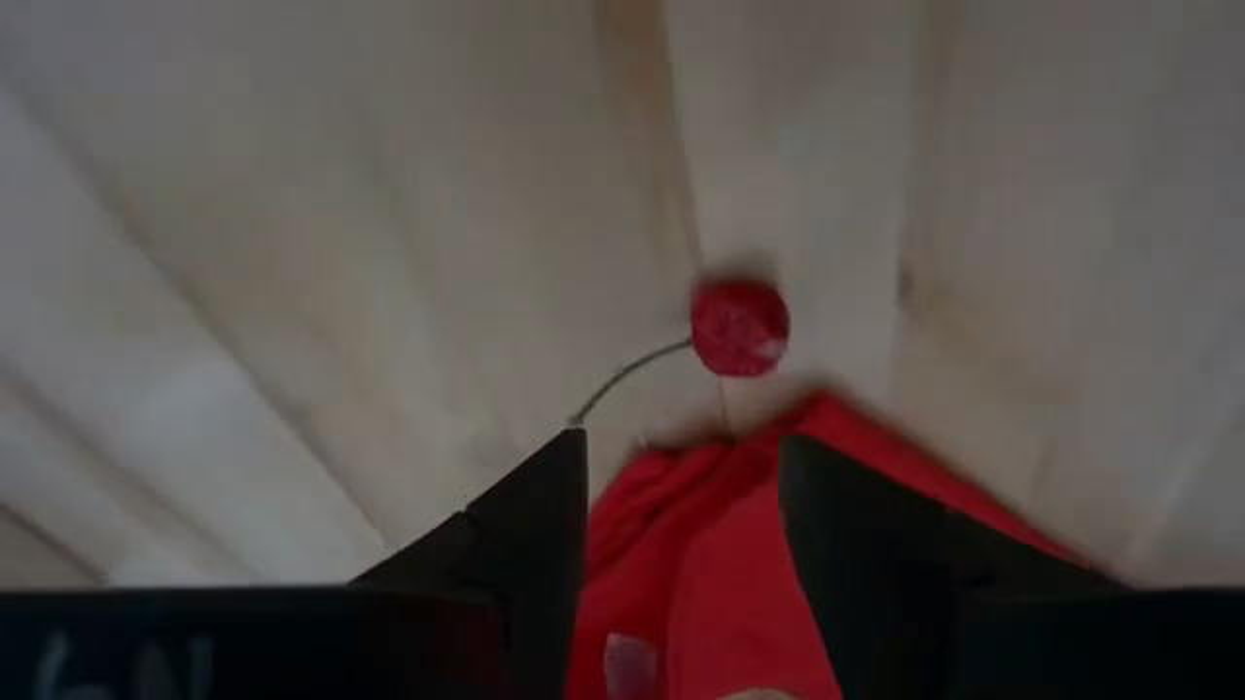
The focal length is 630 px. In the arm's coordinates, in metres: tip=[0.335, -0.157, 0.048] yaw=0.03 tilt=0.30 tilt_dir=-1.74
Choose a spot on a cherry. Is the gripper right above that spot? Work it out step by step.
Cherry: pixel (742, 325)
Where the gripper would land: (682, 297)
Error right in the image ~ 0.014 m
Error up in the image ~ 0.000 m
Image right, in the arm's axes = (cos(yaw), sin(yaw)) = (cos(0.03), sin(0.03)) = (1.000, 0.030)
Image up, in the arm's axes = (-sin(yaw), cos(yaw)) = (-0.030, 1.000)
Move = error right * image right + error up * image up = 0.014 * (1.000, 0.030) + 0.000 * (-0.030, 1.000) = (0.014, 0.000) m
New position = tip + move = (0.335, -0.157) + (0.014, 0.000) = (0.349, -0.157) m
Length of the move = sqrt(0.014**2 + 0.000**2) = 0.014 m
Lined up (within 0.02 m)? 0.014 < 0.02, so yes
